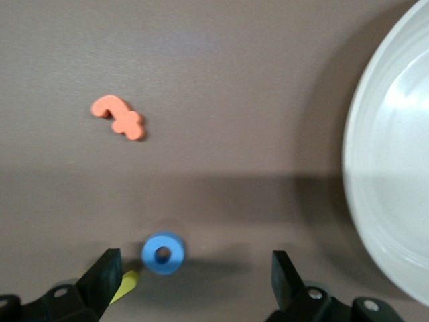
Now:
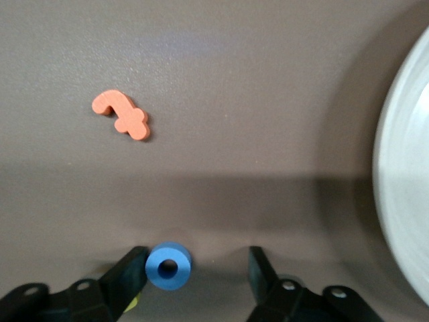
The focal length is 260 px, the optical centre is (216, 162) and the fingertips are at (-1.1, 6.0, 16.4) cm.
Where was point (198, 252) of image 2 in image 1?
[190, 240]
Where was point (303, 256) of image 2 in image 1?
[288, 246]
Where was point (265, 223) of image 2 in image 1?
[251, 217]
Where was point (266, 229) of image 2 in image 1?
[252, 222]
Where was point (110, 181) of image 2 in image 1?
[108, 177]
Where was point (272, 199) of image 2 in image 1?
[256, 194]
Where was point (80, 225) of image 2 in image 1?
[81, 217]
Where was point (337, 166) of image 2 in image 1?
[313, 163]
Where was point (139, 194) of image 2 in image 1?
[135, 189]
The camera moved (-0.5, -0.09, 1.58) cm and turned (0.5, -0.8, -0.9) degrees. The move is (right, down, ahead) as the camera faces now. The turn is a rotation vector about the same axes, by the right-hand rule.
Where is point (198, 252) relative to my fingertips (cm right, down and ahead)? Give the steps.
In image 1: (190, 240)
Lens distortion: small
With the camera's turn undone = (190, 240) rotated by (-0.5, 0.8, 0.9) degrees = (192, 242)
Shift in y = 242 - 252 = -10 px
Pixels from centre = 242 - 162 = 80 px
Depth = (focal length * move down - pixels from centre * move ahead) / shift = (260 * (-0.09) - 80 * 1.58) / (-10) = (-23.4 - 126.4) / (-10) = -149.8 / (-10) = 15.0 cm
Right of the camera = (x - centre x) * depth / focal length = (198 - 216) * 15.0 / 260 = -1.0 cm
Down from the camera = (y - centre y) * depth / focal length = (252 - 162) * 15.0 / 260 = 5.2 cm
From the fingertips = (right, down, depth) - fingertips = (-1.0, 5.2, 15.0) - (-1.1, 6.0, 16.4) = (0.1, -0.8, -1.4) cm
Would the fingertips close on that exact spot? yes
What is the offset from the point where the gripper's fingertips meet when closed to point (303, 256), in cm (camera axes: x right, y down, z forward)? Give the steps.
In image 1: (288, 246)
Lens distortion: small, but the shift is too small to rely on once the turn is undone
Depth by eye ≈ 15.0 cm
Right of the camera = (x - centre x) * depth / focal length = (303 - 216) * 15.0 / 260 = 5.0 cm
Down from the camera = (y - centre y) * depth / focal length = (256 - 162) * 15.0 / 260 = 5.4 cm
From the fingertips = (right, down, depth) - fingertips = (5.0, 5.4, 15.0) - (-1.1, 6.0, 16.4) = (6.1, -0.6, -1.4) cm
Would the fingertips close on that exact spot? no
